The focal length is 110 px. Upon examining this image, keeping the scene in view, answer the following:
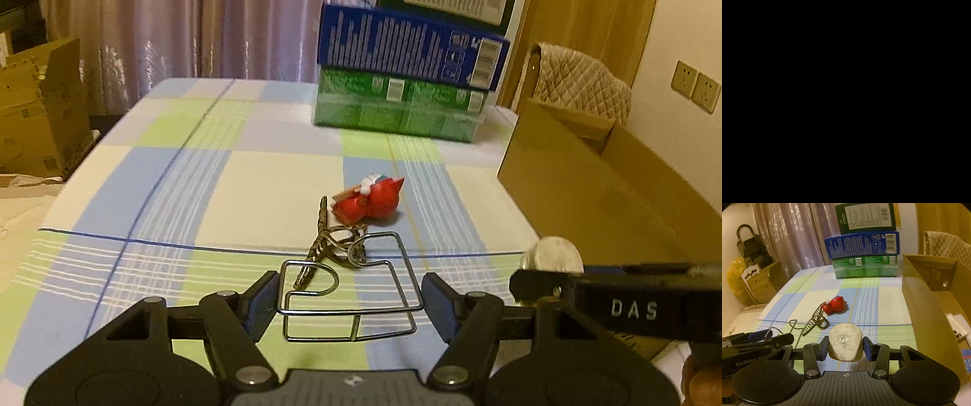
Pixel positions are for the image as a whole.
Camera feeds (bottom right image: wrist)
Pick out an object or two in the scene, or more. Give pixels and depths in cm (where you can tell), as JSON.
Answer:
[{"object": "black folding trolley", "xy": [751, 250]}, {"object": "yellow bag", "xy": [734, 278]}, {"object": "dark green box", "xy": [867, 217], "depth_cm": 29.8}, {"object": "blue box", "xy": [861, 245], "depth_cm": 37.6}]

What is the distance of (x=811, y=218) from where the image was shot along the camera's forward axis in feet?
3.47

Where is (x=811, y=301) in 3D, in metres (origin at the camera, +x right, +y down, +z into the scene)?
(-0.127, -0.034, 0.418)

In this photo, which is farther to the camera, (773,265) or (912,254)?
(773,265)

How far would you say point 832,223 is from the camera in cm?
110.1

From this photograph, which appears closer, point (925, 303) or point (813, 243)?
point (925, 303)

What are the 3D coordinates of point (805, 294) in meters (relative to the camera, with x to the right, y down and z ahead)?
(-0.174, -0.071, 0.470)

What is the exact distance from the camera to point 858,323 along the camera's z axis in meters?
0.30

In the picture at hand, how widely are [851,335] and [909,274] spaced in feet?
0.71

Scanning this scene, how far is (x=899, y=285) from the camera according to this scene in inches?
15.34

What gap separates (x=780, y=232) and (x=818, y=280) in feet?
4.73

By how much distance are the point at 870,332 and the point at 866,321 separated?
0.04m

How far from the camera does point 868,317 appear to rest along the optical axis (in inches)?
12.08

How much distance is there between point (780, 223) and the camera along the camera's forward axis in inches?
43.02

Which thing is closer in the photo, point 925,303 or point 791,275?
point 925,303

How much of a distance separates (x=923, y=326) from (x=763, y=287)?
134.3cm

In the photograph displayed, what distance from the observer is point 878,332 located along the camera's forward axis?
0.27 meters

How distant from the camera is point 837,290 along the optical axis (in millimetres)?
437
